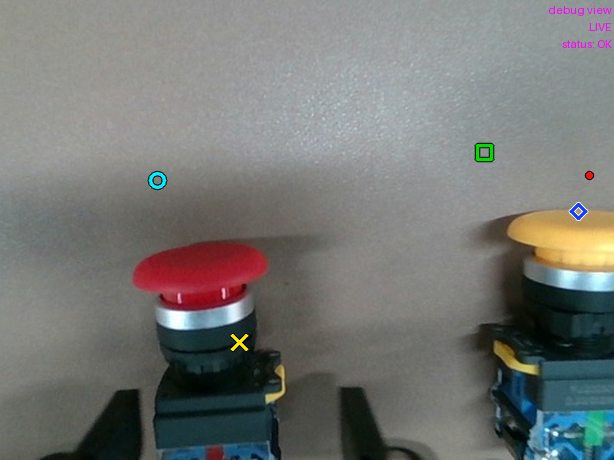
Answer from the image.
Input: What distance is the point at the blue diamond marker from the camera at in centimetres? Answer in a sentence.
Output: The camera is 16.1 centimetres from the point at the blue diamond marker.
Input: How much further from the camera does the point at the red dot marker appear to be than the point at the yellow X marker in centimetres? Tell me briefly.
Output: About 2.3 centimetres further away.
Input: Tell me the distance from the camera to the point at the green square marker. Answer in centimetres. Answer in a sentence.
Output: It's 16.2 centimetres away.
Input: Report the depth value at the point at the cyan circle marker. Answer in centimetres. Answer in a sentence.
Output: The depth is 15.6 centimetres.
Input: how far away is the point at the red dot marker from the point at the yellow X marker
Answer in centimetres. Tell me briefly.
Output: Estimated: 12.3 centimetres.
